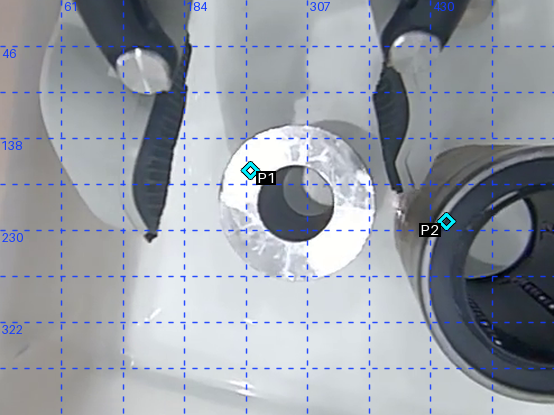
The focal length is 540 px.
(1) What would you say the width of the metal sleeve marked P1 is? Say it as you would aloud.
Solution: Four centimetres.
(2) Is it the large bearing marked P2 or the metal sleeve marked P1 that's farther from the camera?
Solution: The metal sleeve.
